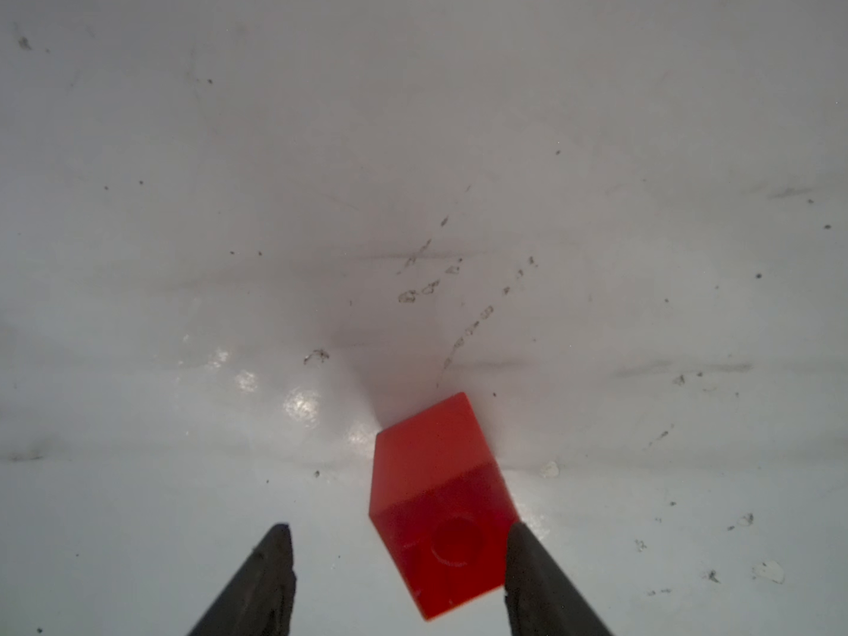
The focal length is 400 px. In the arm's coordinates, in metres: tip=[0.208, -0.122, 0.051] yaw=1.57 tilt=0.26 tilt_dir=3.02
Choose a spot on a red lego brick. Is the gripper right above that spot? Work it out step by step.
Red lego brick: pixel (444, 515)
Going straight down, the gripper lands at: (402, 548)
Error right in the image ≈ 0.009 m
Error up in the image ≈ 0.009 m
Image right, in the arm's axes = (cos(yaw), sin(yaw)) = (cos(1.57), sin(1.57)) = (0.001, 1.000)
Image up, in the arm's axes = (-sin(yaw), cos(yaw)) = (-1.000, 0.001)
Move = error right * image right + error up * image up = 0.009 * (0.001, 1.000) + 0.009 * (-1.000, 0.001) = (-0.009, 0.009) m
New position = tip + move = (0.208, -0.122) + (-0.009, 0.009) = (0.199, -0.113) m
Distance to move = sqrt((-0.009)^2 + 0.009^2) = 0.013 m
Lined up (within 0.02 m)? 0.013 < 0.02, so yes
